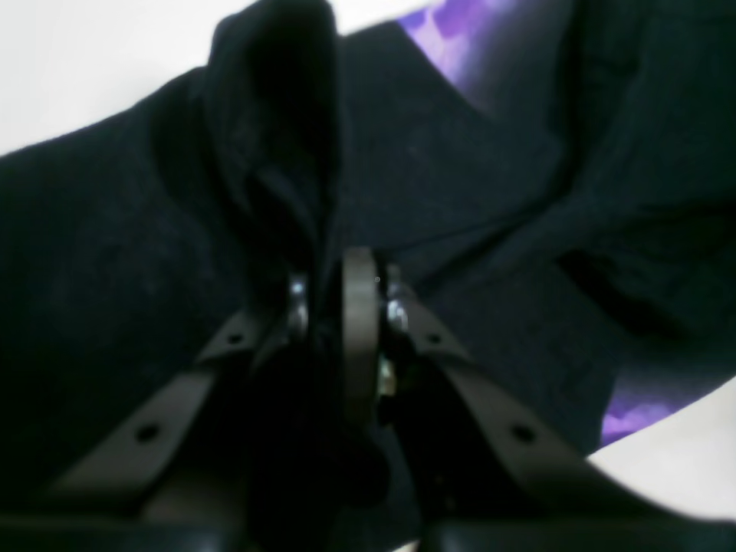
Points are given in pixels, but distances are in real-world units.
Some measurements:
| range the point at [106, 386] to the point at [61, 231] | 52 mm |
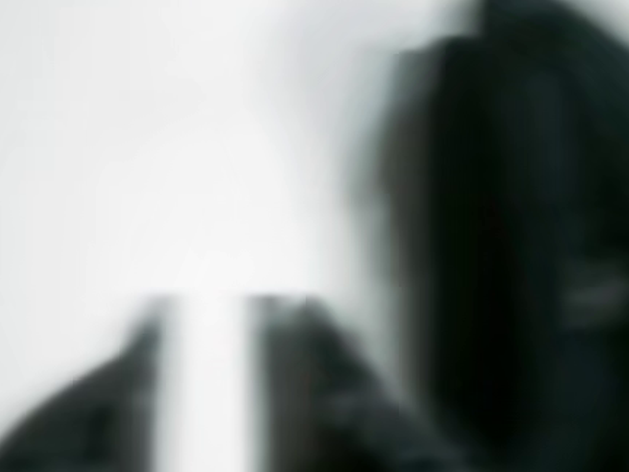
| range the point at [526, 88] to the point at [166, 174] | 110 mm |
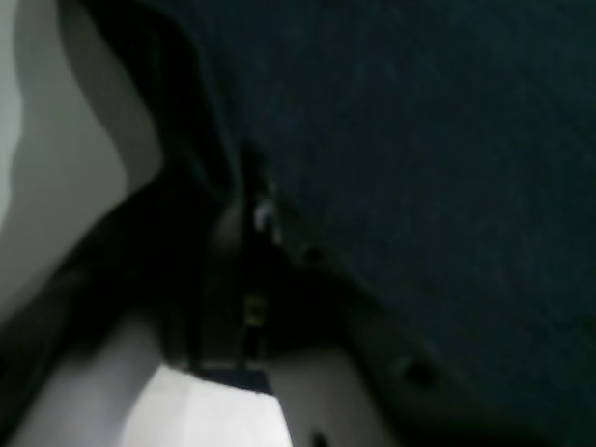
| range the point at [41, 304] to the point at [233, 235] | 36 mm |
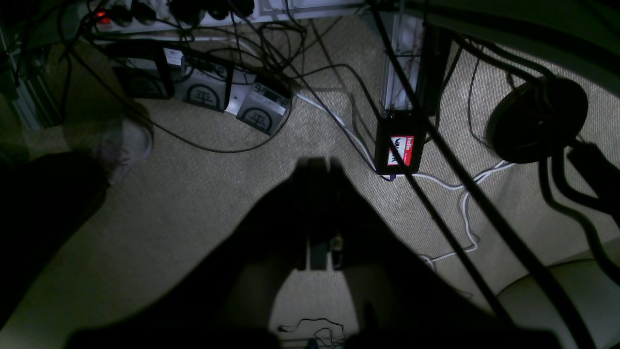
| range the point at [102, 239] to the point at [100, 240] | 7 mm |
